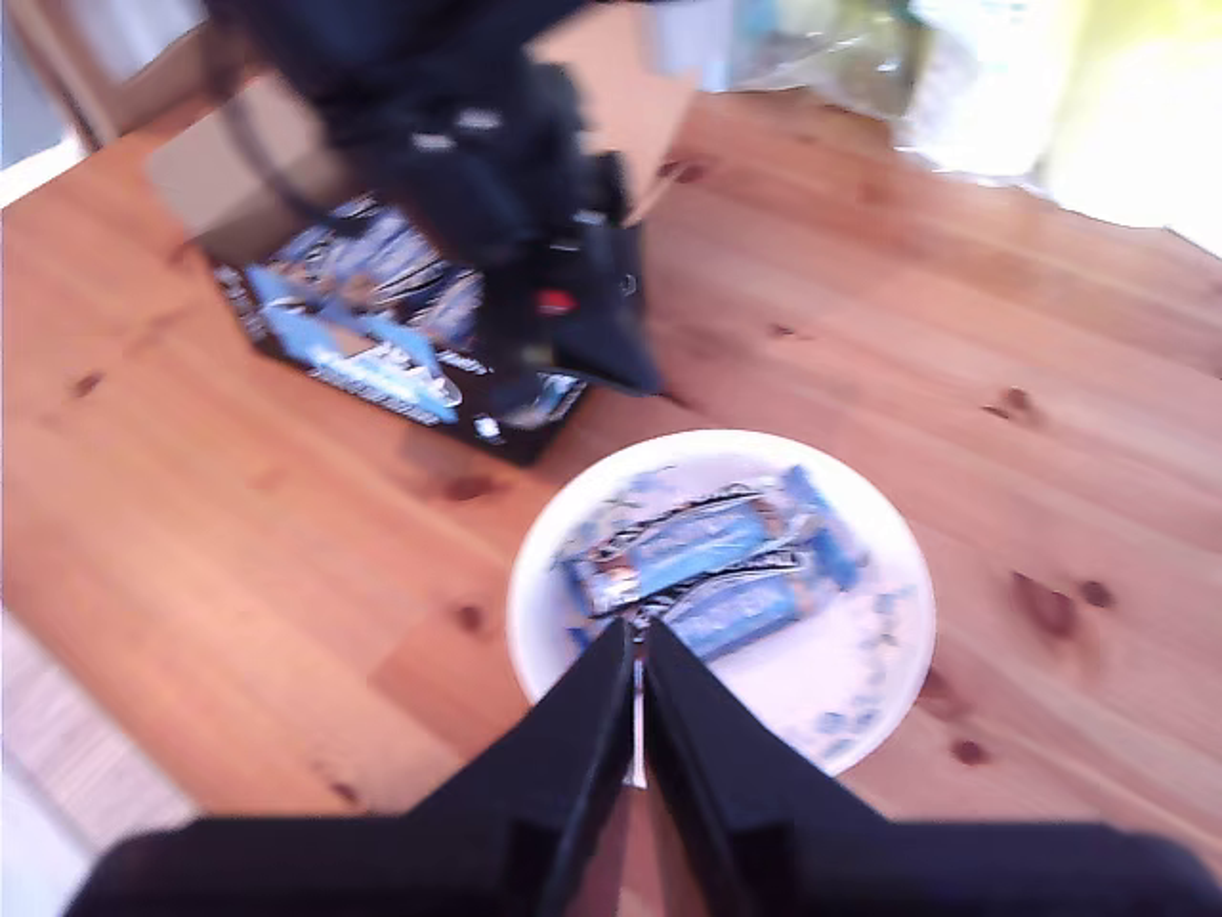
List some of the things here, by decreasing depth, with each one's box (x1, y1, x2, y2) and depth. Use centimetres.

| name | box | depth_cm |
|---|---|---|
| clear plastic bag | [729, 0, 918, 118] | 65.9 |
| black cardboard box | [147, 4, 693, 464] | 47.2 |
| blue wrapped snack bar | [636, 546, 838, 661] | 40.6 |
| white plate | [508, 430, 936, 776] | 40.0 |

